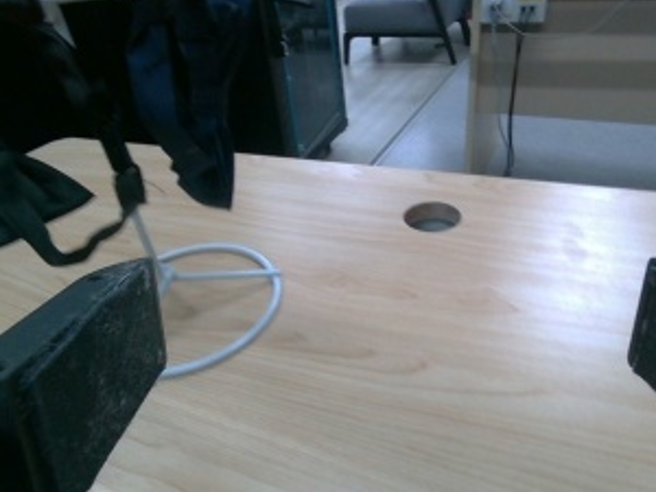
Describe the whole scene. A light wood-grain table fills most of the view, with a white wire stand with a ring-shaped base and some dark fabric with straps on the left. Black gripper fingers show at both sides of the frame. In the background are a seat with dark legs, a dark cabinet and some cables near a power outlet.
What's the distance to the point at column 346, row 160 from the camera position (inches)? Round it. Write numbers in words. Eighty inches
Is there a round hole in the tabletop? Yes, the tabletop has a round hole in it.
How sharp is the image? Somewhat soft and blurry.
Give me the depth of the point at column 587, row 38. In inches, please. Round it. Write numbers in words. Forty-eight inches
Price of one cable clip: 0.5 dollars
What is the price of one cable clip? One cable clip costs 0.5 dollars.
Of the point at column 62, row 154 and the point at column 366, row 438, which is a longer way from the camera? The point at column 62, row 154
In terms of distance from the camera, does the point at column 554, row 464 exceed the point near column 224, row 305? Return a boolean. False
